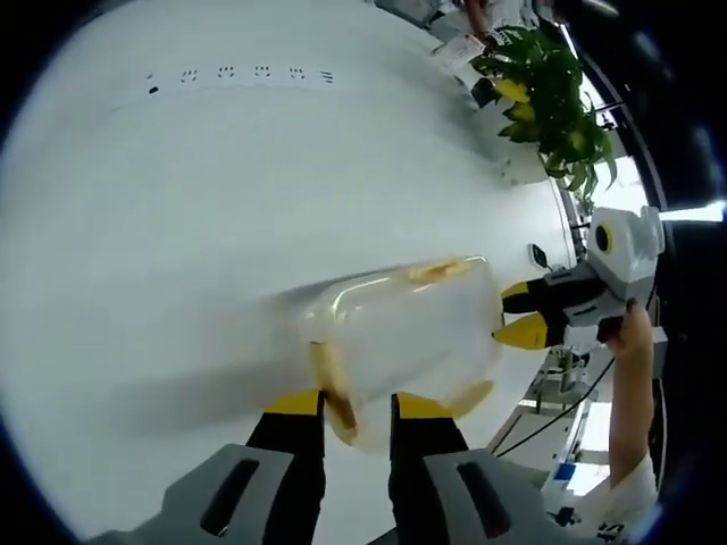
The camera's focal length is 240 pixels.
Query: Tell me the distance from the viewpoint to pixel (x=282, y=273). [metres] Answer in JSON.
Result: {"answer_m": 0.175}
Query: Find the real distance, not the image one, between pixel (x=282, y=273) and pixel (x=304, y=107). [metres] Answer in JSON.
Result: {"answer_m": 0.178}
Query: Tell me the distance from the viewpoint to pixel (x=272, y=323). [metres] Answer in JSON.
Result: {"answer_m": 0.166}
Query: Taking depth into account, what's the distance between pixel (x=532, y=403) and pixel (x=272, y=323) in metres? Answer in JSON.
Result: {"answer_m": 3.184}
